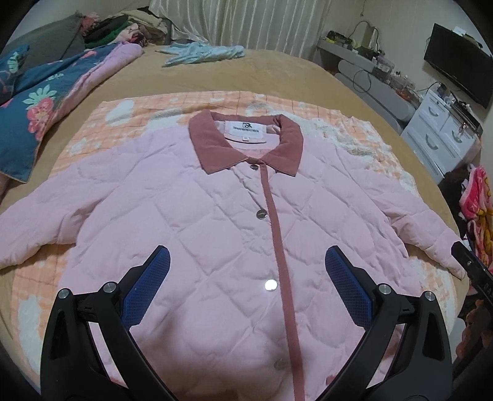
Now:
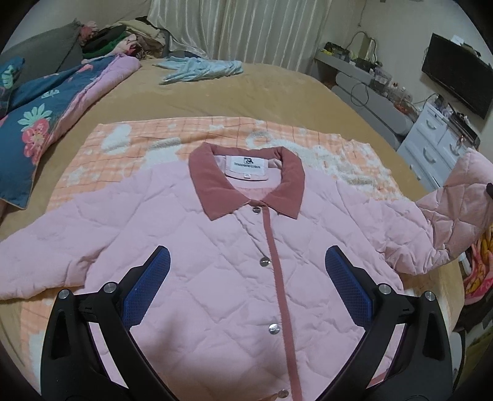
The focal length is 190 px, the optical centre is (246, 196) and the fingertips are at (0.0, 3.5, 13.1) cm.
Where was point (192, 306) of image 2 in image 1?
[183, 256]
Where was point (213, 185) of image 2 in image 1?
[211, 143]
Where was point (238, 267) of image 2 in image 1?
[233, 218]
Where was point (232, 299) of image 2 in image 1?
[226, 250]
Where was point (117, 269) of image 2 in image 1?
[110, 219]
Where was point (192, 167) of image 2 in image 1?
[191, 129]
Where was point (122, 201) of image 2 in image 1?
[122, 160]
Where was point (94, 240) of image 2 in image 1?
[91, 194]
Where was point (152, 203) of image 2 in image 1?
[152, 160]
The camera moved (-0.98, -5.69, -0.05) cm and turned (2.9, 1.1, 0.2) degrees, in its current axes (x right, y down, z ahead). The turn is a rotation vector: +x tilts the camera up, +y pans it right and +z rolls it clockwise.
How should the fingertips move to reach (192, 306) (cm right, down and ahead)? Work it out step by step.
Same point in image 1: (183, 256)
Lens distortion: too large to triangulate
Depth ≈ 20.1 cm
Right of the camera ≈ -6.7 cm
Down from the camera ≈ 13.7 cm
From the fingertips = (right, down, depth) - fingertips = (-6.7, 13.7, 20.1) - (0.0, 3.5, 13.1) = (-6.7, 10.2, 7.0) cm
Between the fingers? no
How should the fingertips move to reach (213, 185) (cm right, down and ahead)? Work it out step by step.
Same point in image 1: (211, 143)
Lens distortion: small
Without the rotation = (211, 143) rotated by (-2.9, -1.1, -0.2) degrees = (208, 153)
Shift in y = 153 - 185 = -32 px
Pixels from centre = 153 - 196 = -43 px
Depth = (focal length × move down - pixels from centre × move ahead) / shift = (190 × (-5.69) - (-43) × (-0.05)) / (-32) = (-1081.1 - 2.15) / (-32) = -1083.25 / (-32) = 33.9 cm
Right of the camera = (x - centre x) × depth / focal length = (213 - 246) × 33.9 / 190 = -5.9 cm
Down from the camera = (y - centre y) × depth / focal length = (185 - 196) × 33.9 / 190 = -2.0 cm
From the fingertips = (right, down, depth) - fingertips = (-5.9, -2.0, 33.9) - (0.0, 3.5, 13.1) = (-5.9, -5.5, 20.8) cm
Between the fingers? no
